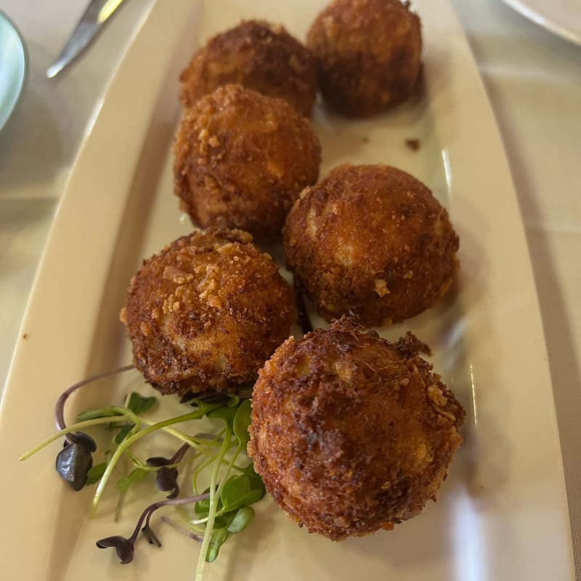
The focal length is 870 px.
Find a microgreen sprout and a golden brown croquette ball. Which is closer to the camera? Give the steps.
Microgreen sprout: at (149, 534), depth ~ 19.7 cm
Golden brown croquette ball: at (352, 431), depth ~ 17.3 cm
Comparison: 17.3 < 19.7
Closer to the camera: golden brown croquette ball
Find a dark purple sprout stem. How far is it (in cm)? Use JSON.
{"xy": [73, 389], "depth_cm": 20.9}
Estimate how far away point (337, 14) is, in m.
0.261
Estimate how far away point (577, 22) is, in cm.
26.7
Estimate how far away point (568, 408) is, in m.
0.213
